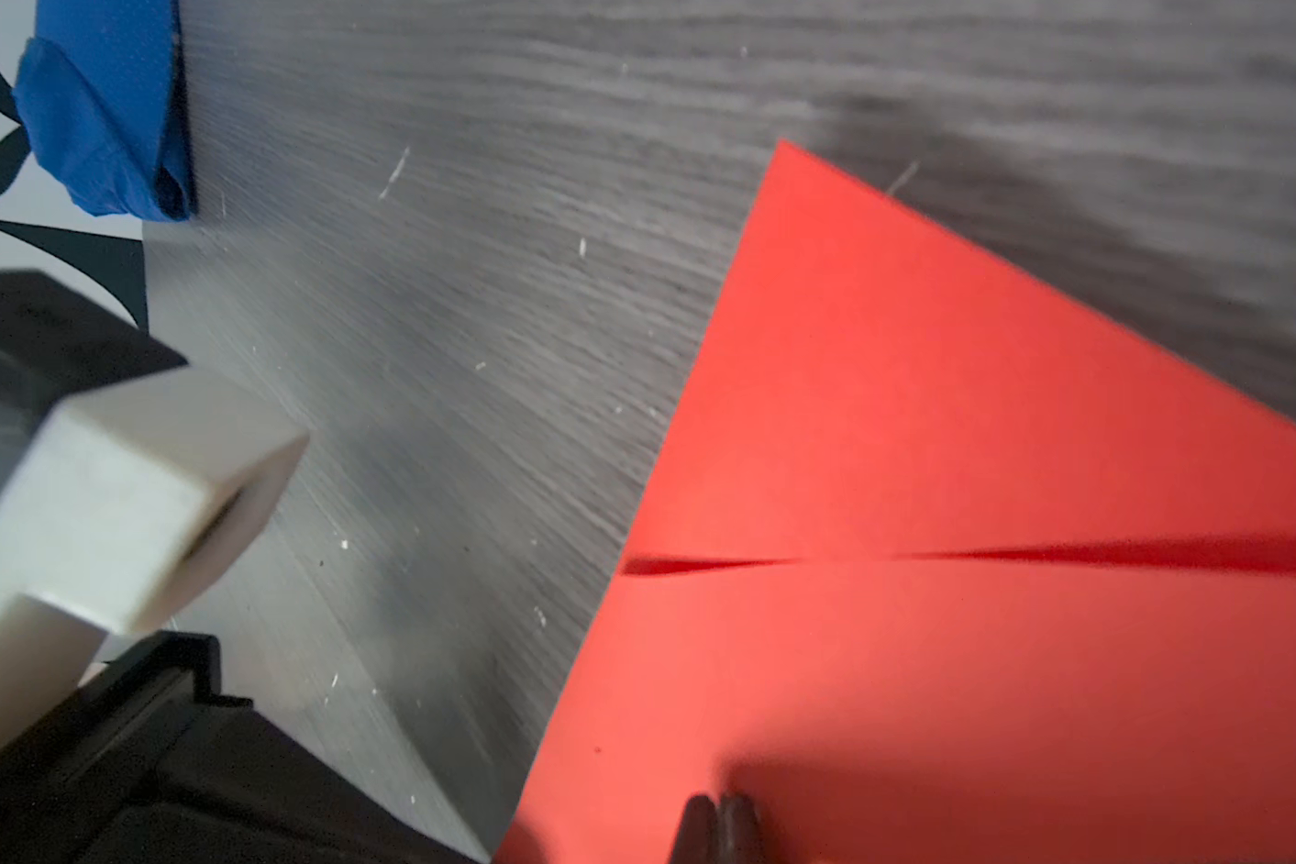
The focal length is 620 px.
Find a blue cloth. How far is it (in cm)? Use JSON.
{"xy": [95, 89], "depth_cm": 29.5}
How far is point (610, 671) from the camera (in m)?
0.107
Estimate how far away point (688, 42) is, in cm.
8.8
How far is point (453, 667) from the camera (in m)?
0.160
